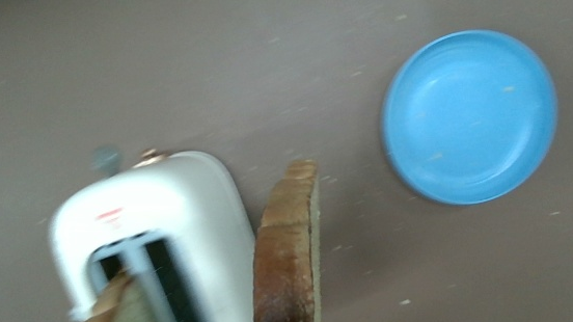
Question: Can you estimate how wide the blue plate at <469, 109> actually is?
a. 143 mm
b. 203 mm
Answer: b.

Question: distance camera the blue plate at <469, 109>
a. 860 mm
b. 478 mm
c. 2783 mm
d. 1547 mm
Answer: b.

